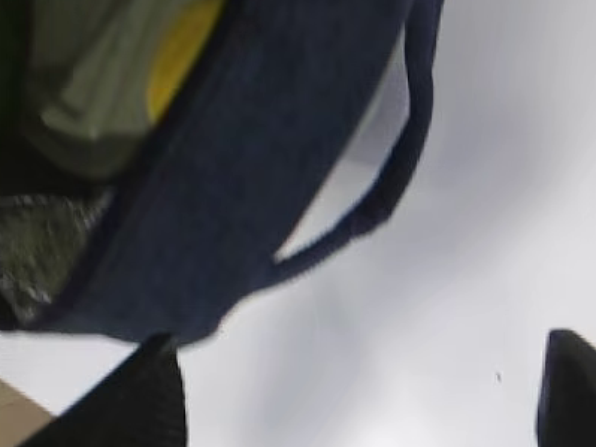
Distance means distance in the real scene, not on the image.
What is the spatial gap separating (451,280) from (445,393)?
0.06 meters

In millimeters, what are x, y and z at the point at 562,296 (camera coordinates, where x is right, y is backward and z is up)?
(117, -315, -32)

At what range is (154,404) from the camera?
10.4cm

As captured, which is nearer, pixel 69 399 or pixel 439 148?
pixel 439 148

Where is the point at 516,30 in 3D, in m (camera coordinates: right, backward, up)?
(0.095, -0.316, 0.085)

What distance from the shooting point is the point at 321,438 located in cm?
37.6

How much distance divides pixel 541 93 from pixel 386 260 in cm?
10.4

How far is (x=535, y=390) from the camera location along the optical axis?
1.063 feet

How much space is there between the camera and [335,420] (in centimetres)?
37.1

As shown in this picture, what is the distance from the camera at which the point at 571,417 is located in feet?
0.32

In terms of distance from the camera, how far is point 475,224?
329 mm

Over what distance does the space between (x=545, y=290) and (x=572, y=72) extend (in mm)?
96

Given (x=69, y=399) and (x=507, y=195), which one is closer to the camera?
(x=507, y=195)

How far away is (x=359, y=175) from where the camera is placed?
1.127ft

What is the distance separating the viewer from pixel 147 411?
0.334ft

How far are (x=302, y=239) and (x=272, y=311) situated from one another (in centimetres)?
4.5

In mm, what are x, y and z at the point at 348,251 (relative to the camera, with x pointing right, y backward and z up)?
(25, -355, -14)

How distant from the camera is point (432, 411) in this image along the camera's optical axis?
0.35 meters

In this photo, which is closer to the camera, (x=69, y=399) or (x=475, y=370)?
(x=475, y=370)

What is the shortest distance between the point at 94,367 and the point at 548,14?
314mm

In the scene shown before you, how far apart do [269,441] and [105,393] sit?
30.7 cm
